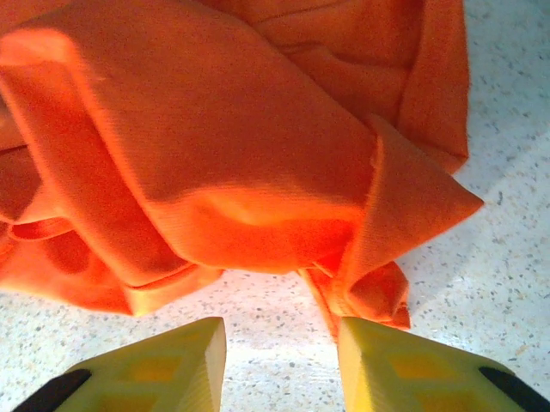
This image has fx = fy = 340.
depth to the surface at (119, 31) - 151 mm
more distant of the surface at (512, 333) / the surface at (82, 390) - the surface at (512, 333)
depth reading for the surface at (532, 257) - 196 mm
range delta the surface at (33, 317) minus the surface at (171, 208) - 113 mm
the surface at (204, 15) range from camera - 164 mm
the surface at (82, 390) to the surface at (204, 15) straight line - 165 mm
